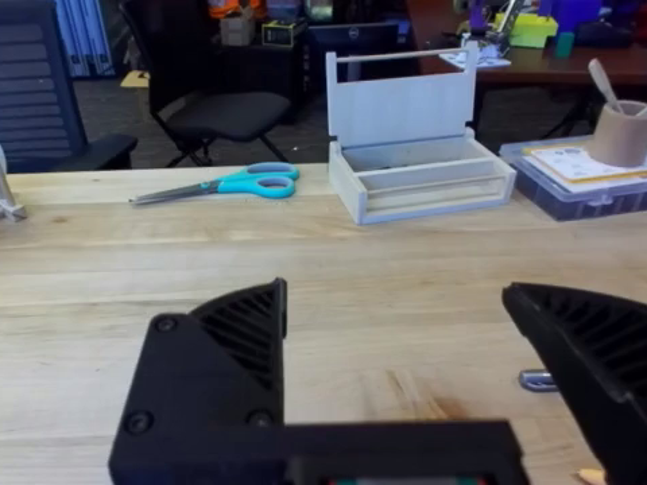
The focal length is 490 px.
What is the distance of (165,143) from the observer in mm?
2712

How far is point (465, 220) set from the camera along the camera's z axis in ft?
1.801

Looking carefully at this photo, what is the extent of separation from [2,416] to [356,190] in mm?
370

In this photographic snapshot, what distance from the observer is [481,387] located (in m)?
0.366

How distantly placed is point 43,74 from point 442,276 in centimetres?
110.5

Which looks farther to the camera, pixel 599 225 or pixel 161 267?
pixel 599 225

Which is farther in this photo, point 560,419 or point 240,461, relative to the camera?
point 560,419

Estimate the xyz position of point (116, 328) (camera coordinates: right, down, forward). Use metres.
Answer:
(-0.172, 0.071, 0.396)

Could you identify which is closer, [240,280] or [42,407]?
[42,407]

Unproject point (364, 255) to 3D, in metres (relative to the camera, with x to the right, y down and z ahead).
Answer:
(0.040, 0.013, 0.490)

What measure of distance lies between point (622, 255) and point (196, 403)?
511mm

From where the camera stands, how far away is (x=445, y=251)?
19.71 inches

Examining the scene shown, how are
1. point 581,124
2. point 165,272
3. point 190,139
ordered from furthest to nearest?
point 581,124 > point 190,139 > point 165,272

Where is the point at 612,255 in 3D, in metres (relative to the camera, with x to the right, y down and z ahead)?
(0.283, 0.013, 0.503)

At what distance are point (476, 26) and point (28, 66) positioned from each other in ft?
3.942

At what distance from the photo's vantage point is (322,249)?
1.623ft

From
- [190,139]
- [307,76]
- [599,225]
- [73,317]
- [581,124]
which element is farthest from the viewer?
[307,76]

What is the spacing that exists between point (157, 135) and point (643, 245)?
2687mm

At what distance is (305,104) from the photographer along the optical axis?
10.873ft

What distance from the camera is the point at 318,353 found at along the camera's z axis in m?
0.385

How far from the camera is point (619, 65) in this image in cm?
140.5

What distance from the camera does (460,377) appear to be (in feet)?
1.219

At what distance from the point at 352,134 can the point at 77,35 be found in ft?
12.495
